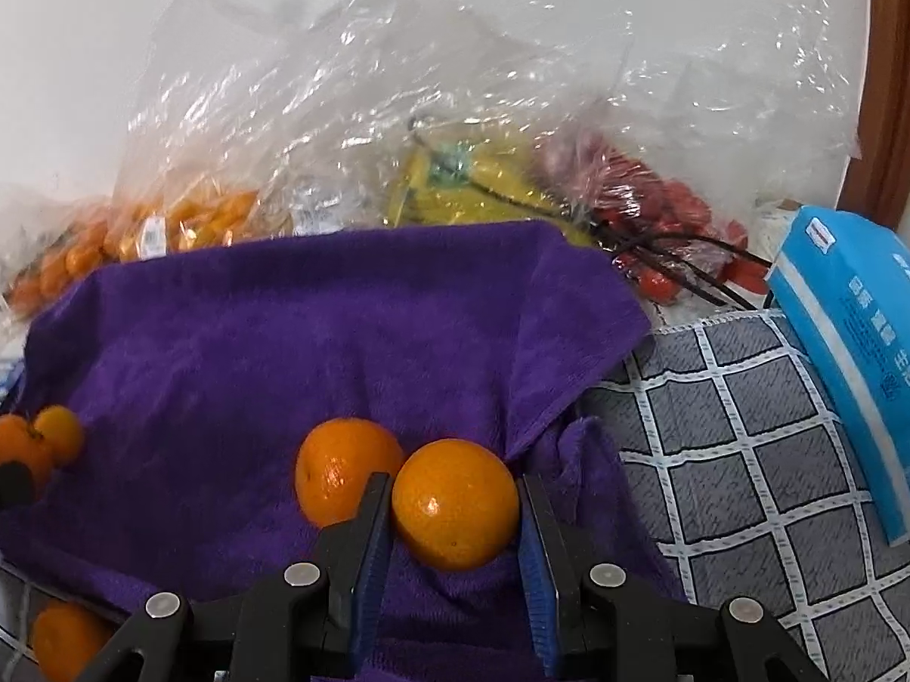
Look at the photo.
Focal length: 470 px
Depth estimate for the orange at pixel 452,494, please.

It's roughly 9.9 centimeters from the lens.

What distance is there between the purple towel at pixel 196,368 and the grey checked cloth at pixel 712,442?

Roughly 26.0 centimeters.

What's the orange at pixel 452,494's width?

The orange at pixel 452,494: about 2.9 centimeters.

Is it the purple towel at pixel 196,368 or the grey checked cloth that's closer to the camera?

the grey checked cloth

